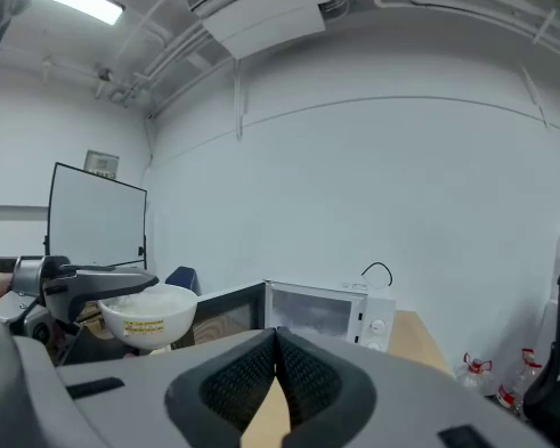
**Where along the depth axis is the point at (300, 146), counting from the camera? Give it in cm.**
The point at (300, 146) sits about 113.5 centimeters away.

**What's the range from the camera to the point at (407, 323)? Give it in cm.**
It's roughly 62.8 centimeters from the lens.

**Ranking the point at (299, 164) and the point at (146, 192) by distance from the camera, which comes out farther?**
That's the point at (146, 192).

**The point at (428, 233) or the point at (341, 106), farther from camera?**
The farther one is the point at (341, 106).

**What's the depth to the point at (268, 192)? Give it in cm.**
Maybe 120.7 centimeters.

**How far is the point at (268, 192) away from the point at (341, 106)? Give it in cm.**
Roughly 78.3 centimeters.

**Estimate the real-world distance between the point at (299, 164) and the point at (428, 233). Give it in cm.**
That's roughly 88.0 centimeters.

